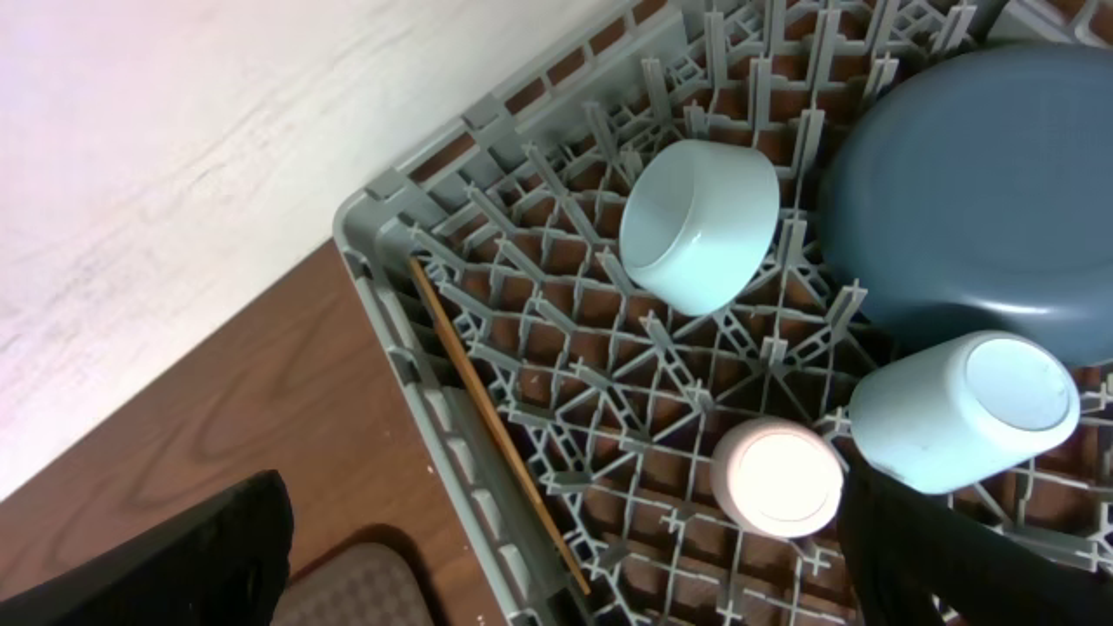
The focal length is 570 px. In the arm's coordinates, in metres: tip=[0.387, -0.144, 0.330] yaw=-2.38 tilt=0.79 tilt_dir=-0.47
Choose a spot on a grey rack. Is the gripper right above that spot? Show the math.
Grey rack: pixel (623, 381)
Spot straight below the gripper: (704, 498)
Gap right in the picture ≈ -0.054 m
Gap up in the picture ≈ 0.083 m
Picture right, in the arm's axes = (cos(yaw), sin(yaw)) = (cos(-2.38), sin(-2.38)) = (-0.724, -0.690)
Picture up, in the arm's axes = (-sin(yaw), cos(yaw)) = (0.690, -0.724)
Move = gap right × picture right + gap up × picture up = -0.054 × (-0.724, -0.690) + 0.083 × (0.690, -0.724) = (0.096, -0.023) m
Goal = tip + move = (0.387, -0.144) + (0.096, -0.023) = (0.483, -0.167) m
Length of the move = √(0.096² + (-0.023)²) = 0.099 m
Lined up (within 0.02 m)? 0.099 ≥ 0.02, so no
